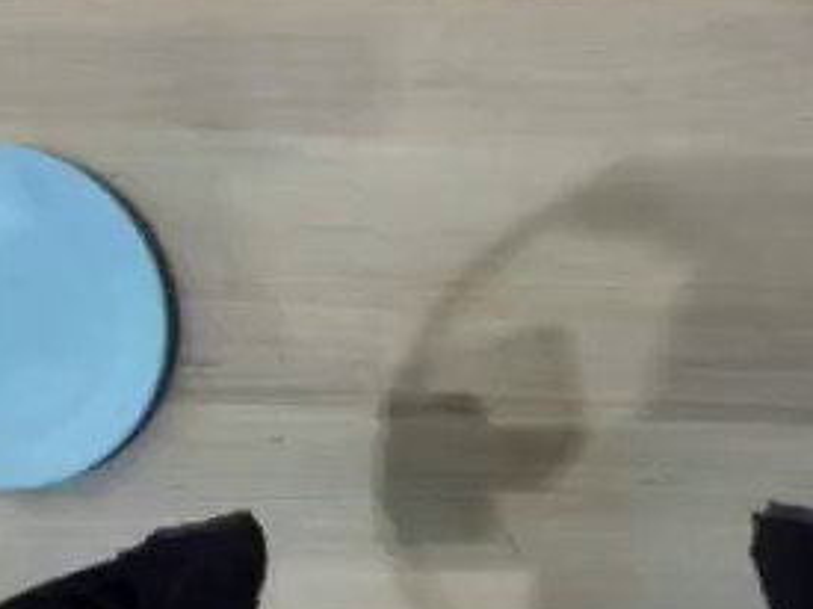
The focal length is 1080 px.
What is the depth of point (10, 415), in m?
0.367
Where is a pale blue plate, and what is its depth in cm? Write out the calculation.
Position in the image: (1, 314)
Opposite edges: (1, 146), (1, 489)
Apparent size = 489 - 146 = 343 px
True size ≈ 11.4 cm
Depth = focal length × true size / apparent size = 1080 × 11.4 / 343 = 35.9 cm
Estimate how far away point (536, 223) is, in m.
0.356
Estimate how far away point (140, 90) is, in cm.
35.4
